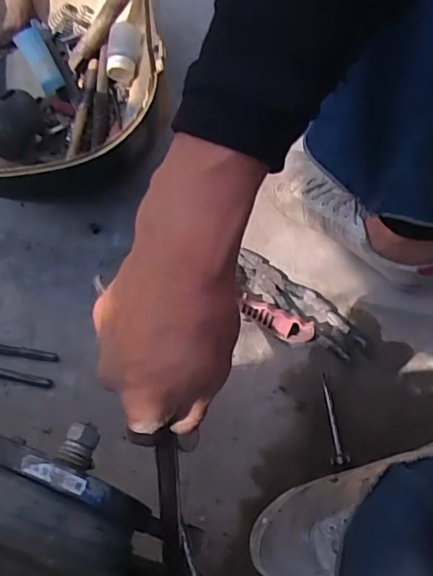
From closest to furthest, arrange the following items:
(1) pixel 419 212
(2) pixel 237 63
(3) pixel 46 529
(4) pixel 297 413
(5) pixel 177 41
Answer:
(2) pixel 237 63 → (3) pixel 46 529 → (1) pixel 419 212 → (4) pixel 297 413 → (5) pixel 177 41

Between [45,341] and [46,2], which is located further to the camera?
[46,2]

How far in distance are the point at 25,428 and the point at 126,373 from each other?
36.7cm

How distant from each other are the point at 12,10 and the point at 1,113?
0.20 meters

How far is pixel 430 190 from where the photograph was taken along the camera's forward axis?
1.736 ft

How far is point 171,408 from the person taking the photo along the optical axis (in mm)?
286

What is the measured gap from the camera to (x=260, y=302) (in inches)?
25.07

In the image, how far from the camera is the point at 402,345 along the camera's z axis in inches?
25.85

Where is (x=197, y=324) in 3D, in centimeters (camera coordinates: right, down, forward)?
(-1.0, 1.9, 26.7)

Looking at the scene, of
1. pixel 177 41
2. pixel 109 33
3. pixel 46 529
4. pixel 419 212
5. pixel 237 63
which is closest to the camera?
pixel 237 63

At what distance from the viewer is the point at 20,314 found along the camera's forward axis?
63.4 centimetres

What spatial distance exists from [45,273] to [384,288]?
1.437 ft

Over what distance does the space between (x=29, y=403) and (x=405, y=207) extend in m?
0.47

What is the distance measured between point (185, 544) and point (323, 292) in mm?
389

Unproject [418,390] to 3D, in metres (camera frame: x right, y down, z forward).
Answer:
(0.250, 0.127, 0.638)

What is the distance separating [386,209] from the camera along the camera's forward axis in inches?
21.95

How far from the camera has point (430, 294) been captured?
26.61 inches

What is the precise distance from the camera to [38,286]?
0.65m

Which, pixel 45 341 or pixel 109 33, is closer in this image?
pixel 45 341

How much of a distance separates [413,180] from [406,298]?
0.647 ft

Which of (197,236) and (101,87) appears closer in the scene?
(197,236)

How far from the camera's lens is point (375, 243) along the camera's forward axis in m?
0.62

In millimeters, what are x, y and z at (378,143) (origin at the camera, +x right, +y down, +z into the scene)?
(154, -139, 491)
